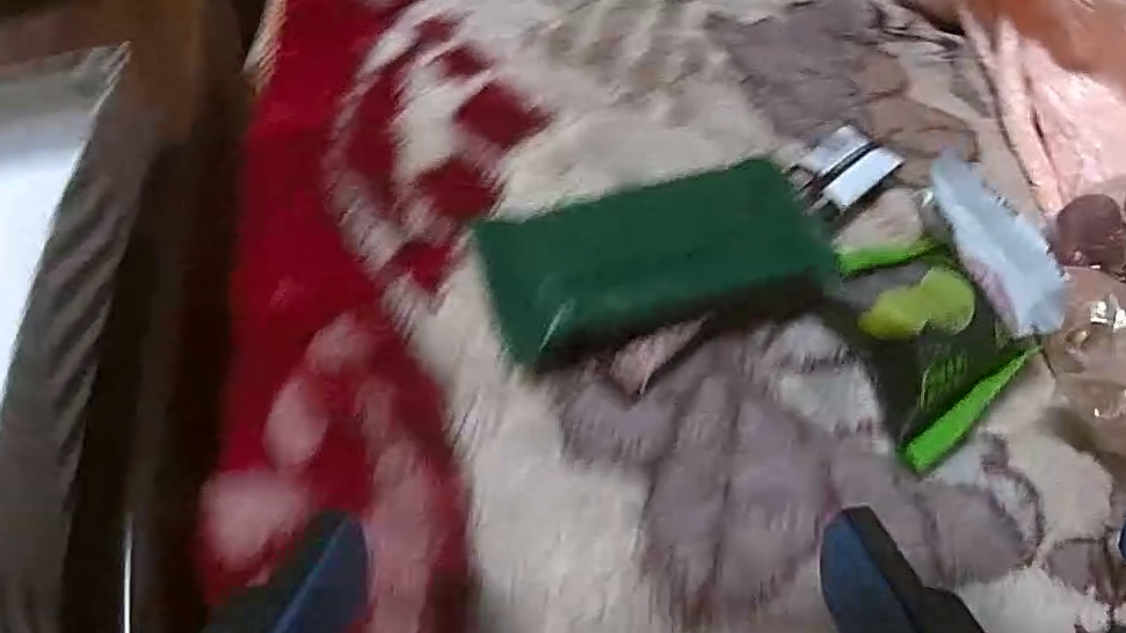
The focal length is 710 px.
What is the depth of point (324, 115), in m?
0.229
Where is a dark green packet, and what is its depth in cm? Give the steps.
Location: (623, 264)
Endpoints: (492, 301), (818, 226)
Span in pixels = sqrt((818 - 492)**2 + (301 - 226)**2) = 335 px
Actual span ~ 9.3 cm
Depth = focal length * actual span / span in pixels = 710 * 9.3 / 335 = 19.7 cm
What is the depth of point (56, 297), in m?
0.133
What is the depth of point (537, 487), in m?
0.168
